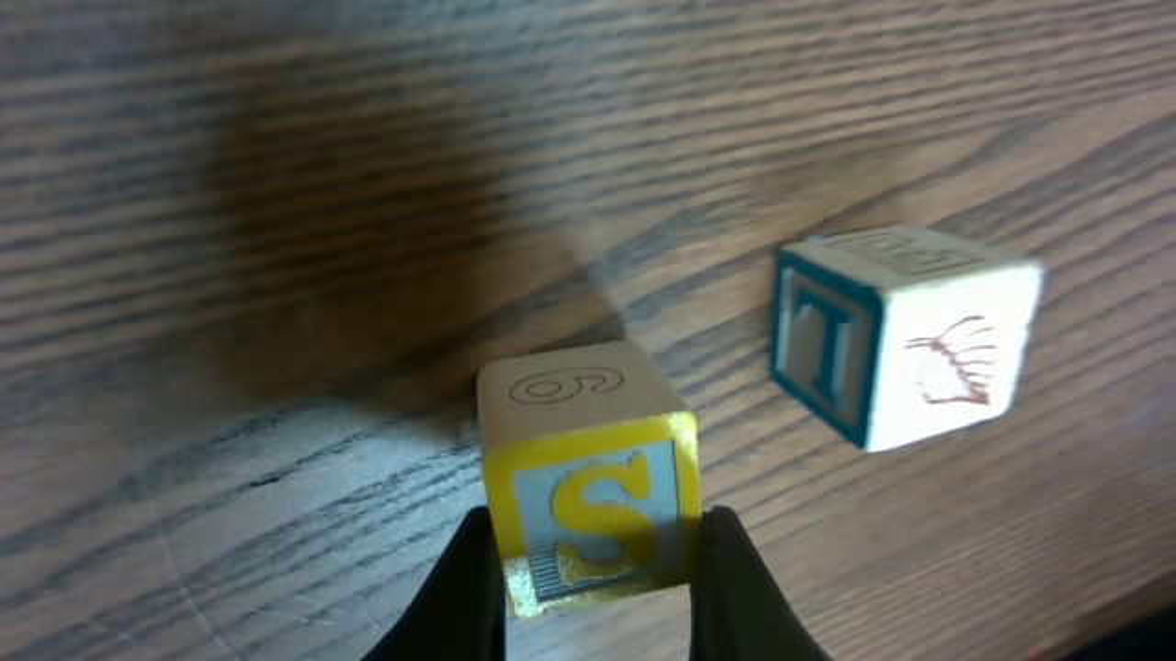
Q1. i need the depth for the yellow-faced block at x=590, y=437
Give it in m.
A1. 0.079 meters

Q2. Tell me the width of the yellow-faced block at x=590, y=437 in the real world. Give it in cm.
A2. 2.9 centimeters

